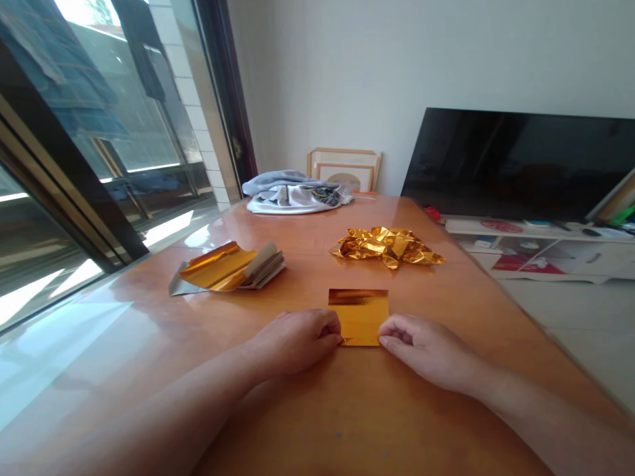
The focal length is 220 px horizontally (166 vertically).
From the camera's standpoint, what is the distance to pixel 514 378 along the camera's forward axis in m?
0.188

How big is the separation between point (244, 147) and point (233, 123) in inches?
5.74

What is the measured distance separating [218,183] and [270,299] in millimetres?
1384

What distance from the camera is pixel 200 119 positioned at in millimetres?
1232

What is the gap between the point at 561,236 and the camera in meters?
1.267

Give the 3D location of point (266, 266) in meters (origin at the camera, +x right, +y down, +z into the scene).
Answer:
(-0.095, 0.072, 0.420)

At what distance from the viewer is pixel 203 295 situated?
0.423m

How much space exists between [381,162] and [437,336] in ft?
5.044

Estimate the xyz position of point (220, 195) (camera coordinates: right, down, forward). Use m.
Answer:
(-0.650, -0.378, 1.570)

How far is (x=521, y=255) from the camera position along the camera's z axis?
149.6 centimetres

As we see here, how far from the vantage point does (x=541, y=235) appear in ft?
4.213

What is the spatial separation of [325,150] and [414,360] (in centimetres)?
157.3

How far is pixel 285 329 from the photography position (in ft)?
0.816

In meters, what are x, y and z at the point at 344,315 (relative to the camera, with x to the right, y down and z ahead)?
(0.084, 0.322, 0.654)

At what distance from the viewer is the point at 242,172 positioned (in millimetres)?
1352

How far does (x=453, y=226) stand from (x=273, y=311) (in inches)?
54.90

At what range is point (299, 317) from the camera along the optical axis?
10.70 inches
